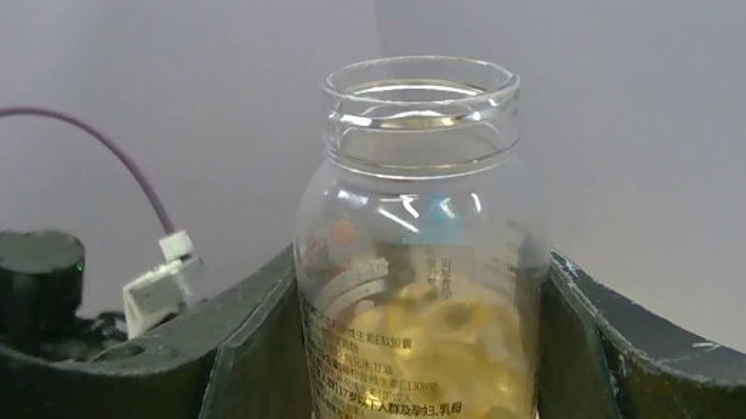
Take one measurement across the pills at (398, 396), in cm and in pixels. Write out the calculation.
True size ≈ 4.1 cm
Edge pixels: (322, 396), (528, 396)
Apparent size = 528 - 322 = 206 px
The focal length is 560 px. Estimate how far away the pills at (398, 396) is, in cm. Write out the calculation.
Distance from the camera = focal length · true size / apparent size = 560 · 4.1 / 206 = 11.1 cm
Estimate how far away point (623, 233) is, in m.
0.599
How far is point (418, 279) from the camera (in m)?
0.095
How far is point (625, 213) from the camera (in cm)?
58.7
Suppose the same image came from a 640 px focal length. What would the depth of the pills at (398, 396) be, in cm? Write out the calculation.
Distance from the camera = focal length · true size / apparent size = 640 · 4.1 / 206 = 12.7 cm
